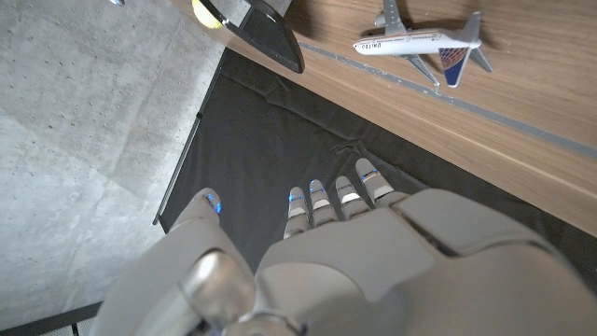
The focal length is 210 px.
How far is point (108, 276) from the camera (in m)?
1.178
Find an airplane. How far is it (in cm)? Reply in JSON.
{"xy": [421, 44], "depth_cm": 17.9}
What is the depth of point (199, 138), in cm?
102.3
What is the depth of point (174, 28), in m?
0.894
